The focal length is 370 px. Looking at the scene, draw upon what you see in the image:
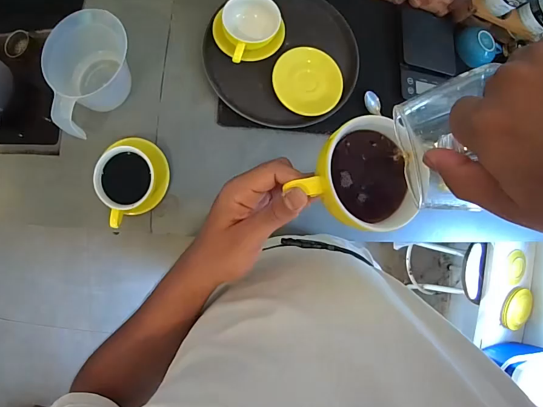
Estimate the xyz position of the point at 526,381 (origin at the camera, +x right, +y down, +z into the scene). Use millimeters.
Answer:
(737, 517, 796)

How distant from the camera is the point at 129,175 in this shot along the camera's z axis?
0.532 m

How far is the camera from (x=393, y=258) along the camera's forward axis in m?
1.565

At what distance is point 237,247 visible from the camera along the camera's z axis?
0.973ft

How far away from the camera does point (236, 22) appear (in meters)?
0.565

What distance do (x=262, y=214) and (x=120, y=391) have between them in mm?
230

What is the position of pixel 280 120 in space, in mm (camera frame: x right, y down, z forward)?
(16, -138, 615)

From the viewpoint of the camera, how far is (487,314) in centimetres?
104.8

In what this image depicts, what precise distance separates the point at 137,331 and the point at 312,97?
462 mm

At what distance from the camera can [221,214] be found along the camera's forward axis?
0.301 meters

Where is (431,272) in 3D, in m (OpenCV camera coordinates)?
(0.720, 0.311, 1.549)

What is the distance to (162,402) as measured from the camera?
206 mm

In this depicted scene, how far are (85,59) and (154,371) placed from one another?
48.2 centimetres

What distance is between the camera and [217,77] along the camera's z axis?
595 mm

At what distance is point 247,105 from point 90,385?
47.9 centimetres

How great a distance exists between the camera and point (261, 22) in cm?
57.2
